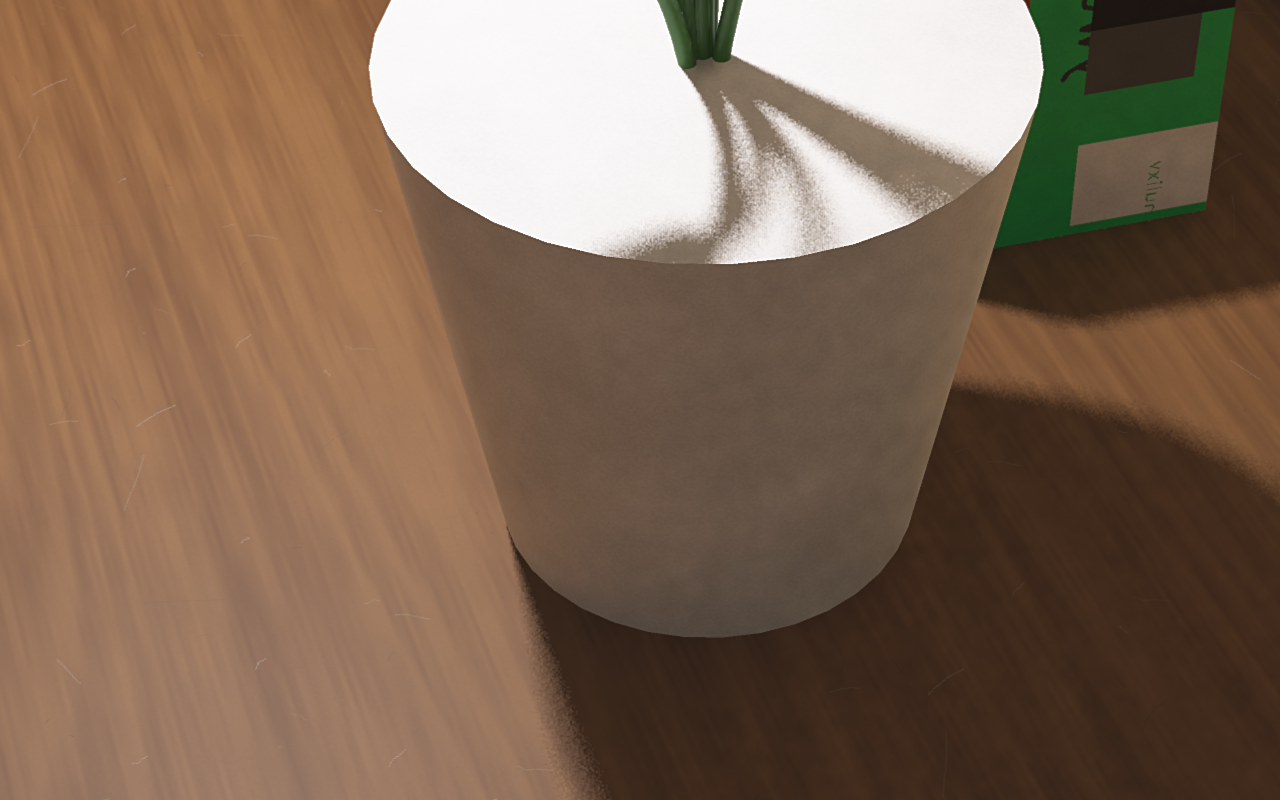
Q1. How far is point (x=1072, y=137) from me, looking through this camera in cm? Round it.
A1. 73

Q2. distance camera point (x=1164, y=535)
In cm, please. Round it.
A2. 67

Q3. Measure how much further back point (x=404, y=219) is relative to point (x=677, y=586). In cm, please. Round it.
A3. 13

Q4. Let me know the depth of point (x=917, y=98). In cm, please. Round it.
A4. 58

